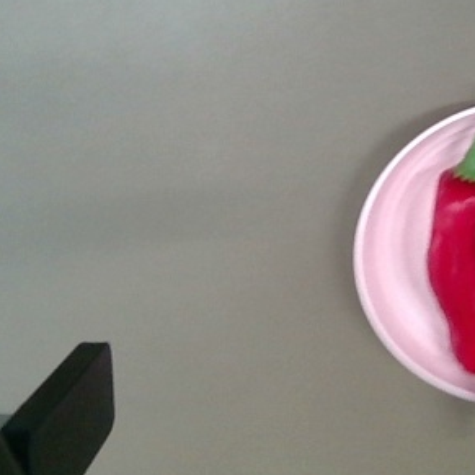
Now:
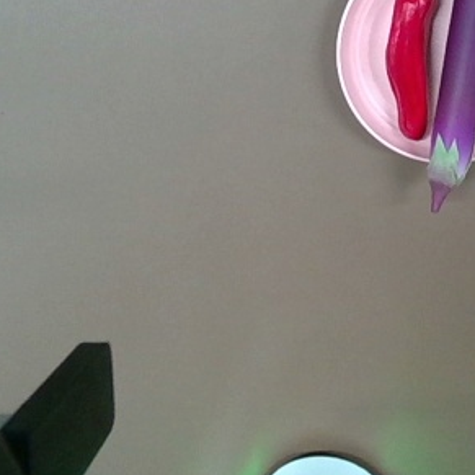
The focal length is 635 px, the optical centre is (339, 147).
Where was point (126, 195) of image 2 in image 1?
hidden
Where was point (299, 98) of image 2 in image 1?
[313, 307]
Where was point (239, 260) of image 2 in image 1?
out of view
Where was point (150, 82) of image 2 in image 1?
[120, 287]
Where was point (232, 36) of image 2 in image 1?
[219, 230]
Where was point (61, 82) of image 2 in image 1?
[11, 287]
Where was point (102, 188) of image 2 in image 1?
hidden
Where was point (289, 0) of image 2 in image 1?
[291, 183]
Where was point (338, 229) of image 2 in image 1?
[376, 467]
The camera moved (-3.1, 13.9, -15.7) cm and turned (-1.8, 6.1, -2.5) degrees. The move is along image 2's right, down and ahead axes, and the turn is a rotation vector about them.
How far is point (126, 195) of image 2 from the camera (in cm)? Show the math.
Match in image 1: hidden, so can't triangulate
Depth by eye ≈ 62.5 cm
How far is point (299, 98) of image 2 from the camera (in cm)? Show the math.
Match in image 1: (313, 307)
Lens distortion: small
With the camera's turn undone = (313, 307) rotated by (1.8, -6.1, 2.5) degrees = (239, 285)
Shift in y = 285 − 98 = 187 px
Pixels from centre = 285 − 147 = 138 px
Depth = (focal length × move down − pixels from centre × move ahead) / shift = (635 × 13.9 − 138 × (-15.7)) / 187 = (8826.5 − (-2166.6)) / 187 = 10993.1 / 187 = 58.8 cm
